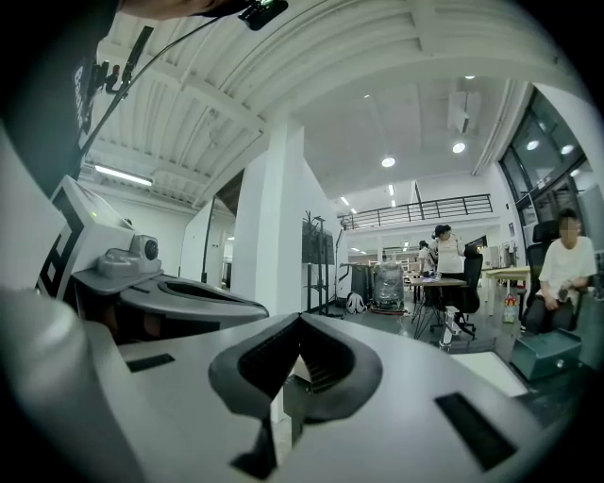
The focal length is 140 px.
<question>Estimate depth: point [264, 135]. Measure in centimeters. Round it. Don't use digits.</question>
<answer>One hundred thirty-five centimetres.</answer>
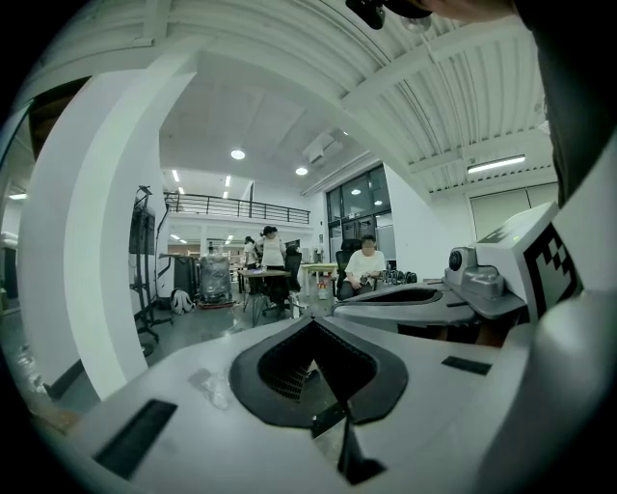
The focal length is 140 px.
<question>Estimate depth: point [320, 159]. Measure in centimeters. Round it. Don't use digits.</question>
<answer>Five hundred ninety centimetres.</answer>
